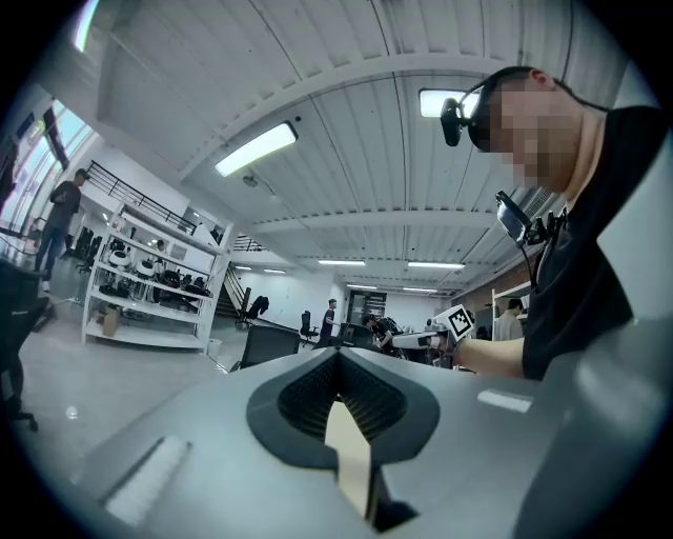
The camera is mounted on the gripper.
Tell me the distance from the camera to the point at x=451, y=352.
0.9 feet
If I'm looking through this camera, how far away is the point at x=351, y=255?
14.8 feet
what is distance of the point at x=217, y=235 to the camera
19.5 feet
